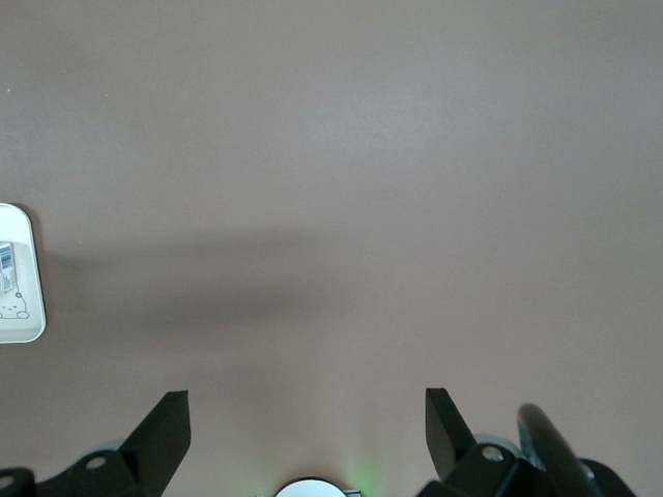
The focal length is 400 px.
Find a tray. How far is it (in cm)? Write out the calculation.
Pixel: (18, 280)
Opposite edges: (23, 210), (23, 342)
Apparent size = 342 - 210 = 132 px
Real size ≈ 21.4 cm
Distance = focal length · real size / apparent size = 400 · 21.4 / 132 = 64.8 cm
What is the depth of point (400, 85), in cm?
57.8
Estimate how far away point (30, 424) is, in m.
0.675
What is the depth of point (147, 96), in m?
0.572
